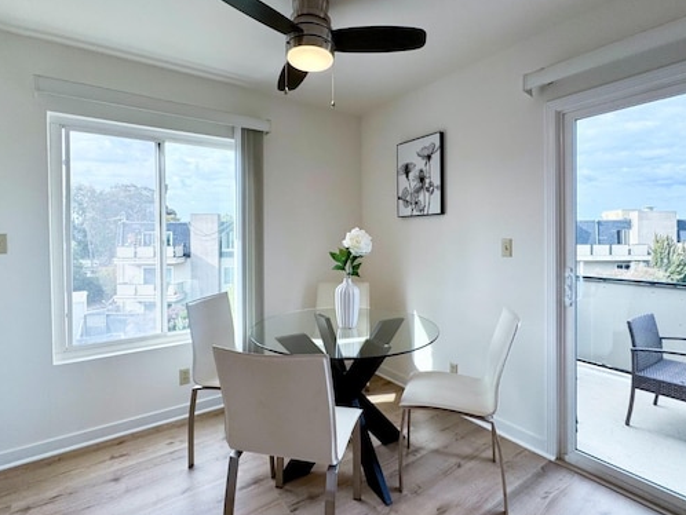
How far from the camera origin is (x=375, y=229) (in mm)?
3430

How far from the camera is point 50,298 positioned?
220cm

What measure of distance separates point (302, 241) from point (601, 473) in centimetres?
248

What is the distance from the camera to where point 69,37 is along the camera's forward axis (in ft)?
6.90

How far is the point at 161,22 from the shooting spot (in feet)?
6.37

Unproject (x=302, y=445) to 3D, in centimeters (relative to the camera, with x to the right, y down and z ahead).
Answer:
(-15, 68, 135)

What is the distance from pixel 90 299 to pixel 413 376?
6.96 feet

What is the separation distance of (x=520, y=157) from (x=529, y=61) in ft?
1.83

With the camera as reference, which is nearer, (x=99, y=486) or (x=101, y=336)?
(x=99, y=486)

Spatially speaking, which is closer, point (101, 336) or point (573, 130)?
point (573, 130)

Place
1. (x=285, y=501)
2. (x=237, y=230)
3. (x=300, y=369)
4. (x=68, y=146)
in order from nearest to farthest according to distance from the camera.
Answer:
1. (x=300, y=369)
2. (x=285, y=501)
3. (x=68, y=146)
4. (x=237, y=230)

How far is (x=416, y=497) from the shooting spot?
180cm

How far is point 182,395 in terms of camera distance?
2.66 metres

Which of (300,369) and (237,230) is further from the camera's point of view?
(237,230)

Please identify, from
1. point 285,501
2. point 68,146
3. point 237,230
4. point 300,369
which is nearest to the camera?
point 300,369

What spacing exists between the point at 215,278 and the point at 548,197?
2.38 meters

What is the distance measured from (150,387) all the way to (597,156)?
123 inches

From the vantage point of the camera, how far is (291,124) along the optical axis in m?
3.06

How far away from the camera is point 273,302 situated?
304cm

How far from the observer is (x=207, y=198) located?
2800 mm

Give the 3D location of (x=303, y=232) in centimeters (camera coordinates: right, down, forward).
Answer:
(-34, -23, 319)

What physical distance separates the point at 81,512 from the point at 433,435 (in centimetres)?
190

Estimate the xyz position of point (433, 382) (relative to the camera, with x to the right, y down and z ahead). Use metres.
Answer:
(0.51, 0.69, 2.05)
